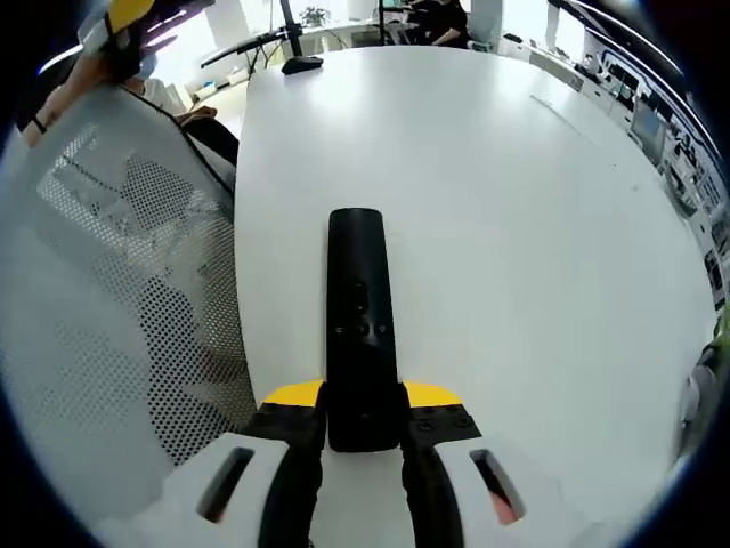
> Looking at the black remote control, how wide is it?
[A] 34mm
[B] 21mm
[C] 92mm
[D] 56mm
A
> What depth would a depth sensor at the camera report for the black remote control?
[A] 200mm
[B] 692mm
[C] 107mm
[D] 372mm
C
